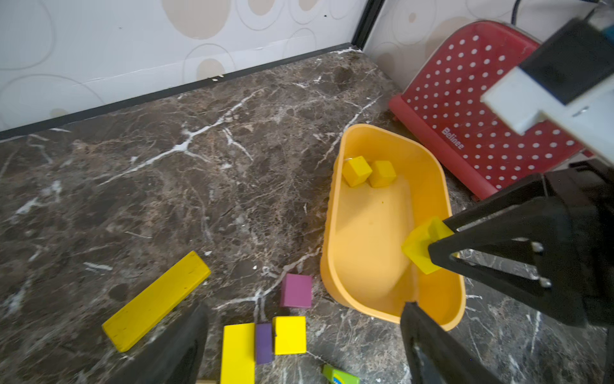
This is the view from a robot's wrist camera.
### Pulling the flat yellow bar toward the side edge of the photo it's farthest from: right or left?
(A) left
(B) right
B

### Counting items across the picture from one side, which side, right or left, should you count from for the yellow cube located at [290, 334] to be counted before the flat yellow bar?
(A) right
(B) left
A

